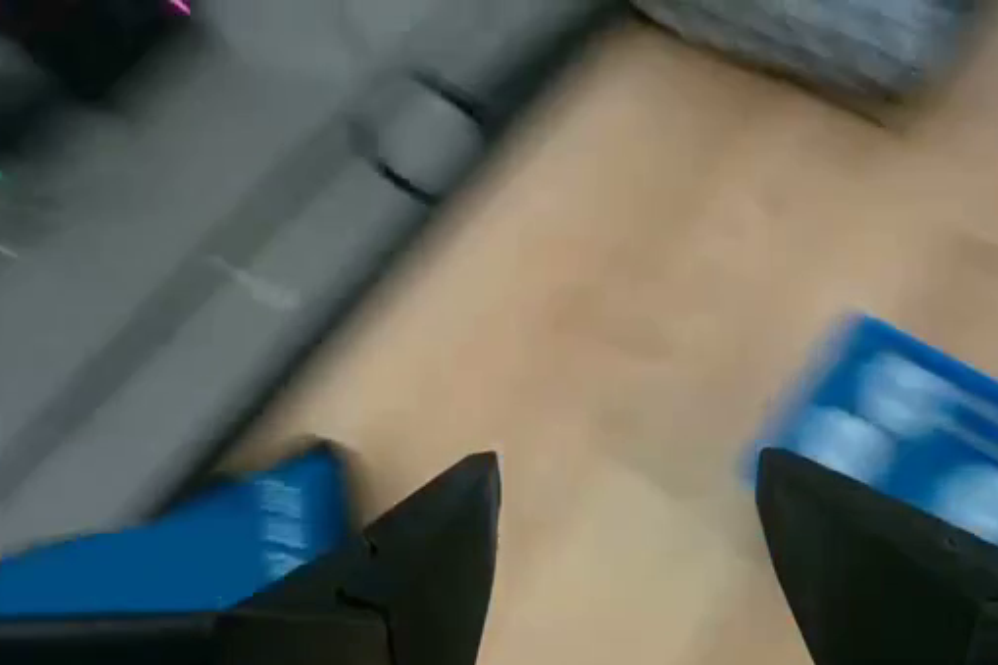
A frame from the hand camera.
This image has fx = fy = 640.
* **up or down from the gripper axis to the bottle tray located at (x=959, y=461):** down
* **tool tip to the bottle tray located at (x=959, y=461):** 277 millimetres
